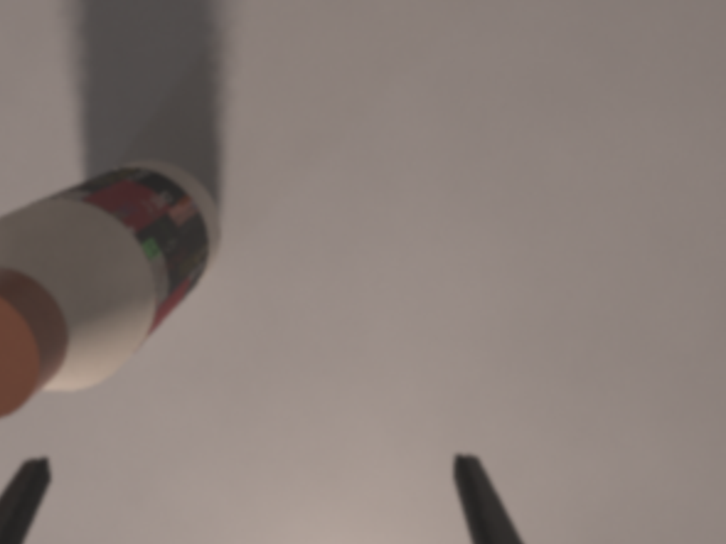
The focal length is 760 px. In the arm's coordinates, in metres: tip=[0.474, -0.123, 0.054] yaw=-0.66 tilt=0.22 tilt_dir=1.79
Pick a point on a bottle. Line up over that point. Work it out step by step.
Bottle: at (62, 289)
Going straight down, the gripper lands at: (331, 275)
Error right in the picture ~ -0.048 m
Error up in the picture ~ 0.023 m
Picture right, in the arm's axes = (cos(yaw), sin(yaw)) = (cos(-0.66), sin(-0.66)) = (0.790, -0.613)
Picture up, in the arm's axes = (-sin(yaw), cos(yaw)) = (0.613, 0.790)
Move = error right * picture right + error up * picture up = -0.048 * (0.790, -0.613) + 0.023 * (0.613, 0.790) = (-0.024, 0.048) m
New position = tip + move = (0.474, -0.123) + (-0.024, 0.048) = (0.450, -0.075) m
Distance to move = sqrt((-0.024)**2 + 0.048**2) = 0.054 m
Lined up already (within 0.02 m)? 0.054 >= 0.02, so no
